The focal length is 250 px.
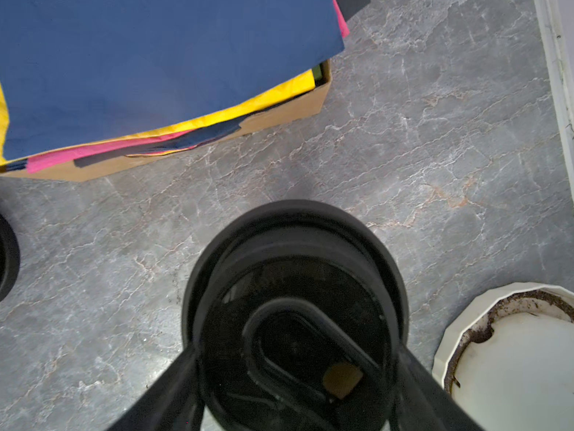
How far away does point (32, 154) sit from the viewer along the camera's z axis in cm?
13.9

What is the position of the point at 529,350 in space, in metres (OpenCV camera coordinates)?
(0.176, 0.091, 0.176)

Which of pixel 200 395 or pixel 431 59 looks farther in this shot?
pixel 431 59

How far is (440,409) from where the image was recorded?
2.39 inches

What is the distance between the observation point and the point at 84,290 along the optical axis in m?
0.214

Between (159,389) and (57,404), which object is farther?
(57,404)

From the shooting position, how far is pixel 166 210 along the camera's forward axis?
8.20 inches

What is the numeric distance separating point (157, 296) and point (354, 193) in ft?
0.609

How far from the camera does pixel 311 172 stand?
20.6cm

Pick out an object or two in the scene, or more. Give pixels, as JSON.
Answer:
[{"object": "black lid", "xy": [292, 292]}]

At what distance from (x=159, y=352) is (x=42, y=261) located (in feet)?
0.391

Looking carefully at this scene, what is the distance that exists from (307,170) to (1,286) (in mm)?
260

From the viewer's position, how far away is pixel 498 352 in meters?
0.189

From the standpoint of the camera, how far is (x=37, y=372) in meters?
0.219

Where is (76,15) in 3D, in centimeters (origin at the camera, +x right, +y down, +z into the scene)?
(-12.6, -11.2, 14.8)

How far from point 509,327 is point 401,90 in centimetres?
20.3

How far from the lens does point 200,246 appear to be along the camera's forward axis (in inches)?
8.29

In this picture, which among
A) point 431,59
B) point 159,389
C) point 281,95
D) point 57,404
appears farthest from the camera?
point 57,404
